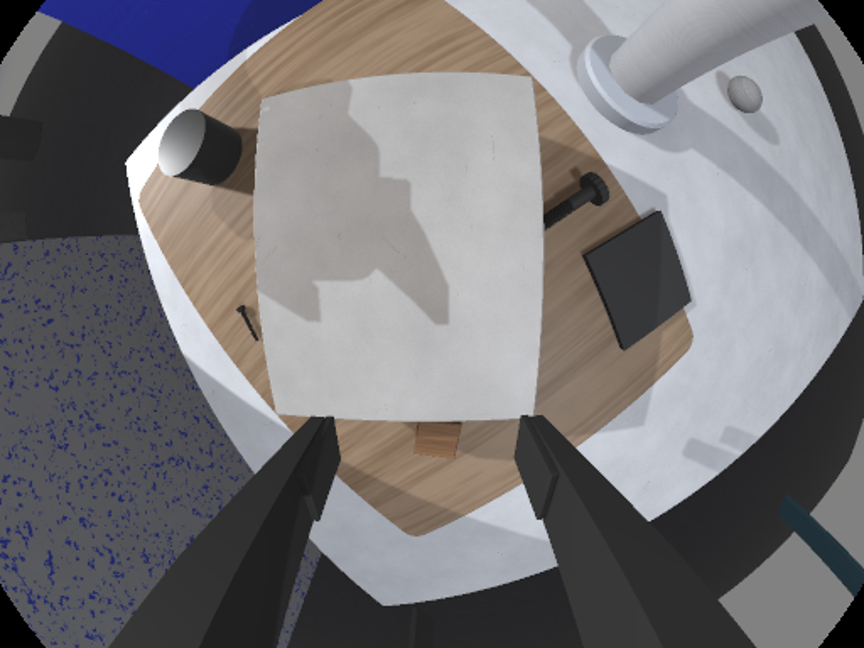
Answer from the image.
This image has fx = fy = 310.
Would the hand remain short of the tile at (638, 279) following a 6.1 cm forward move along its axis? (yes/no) yes
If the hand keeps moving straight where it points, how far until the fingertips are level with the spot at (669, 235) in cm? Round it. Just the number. 12
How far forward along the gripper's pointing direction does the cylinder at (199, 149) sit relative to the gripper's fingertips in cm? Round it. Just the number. 10
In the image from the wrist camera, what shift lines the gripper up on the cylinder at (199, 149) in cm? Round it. 15 to the left, 13 up
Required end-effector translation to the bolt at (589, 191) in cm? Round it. 11 to the right, 9 up, 12 forward
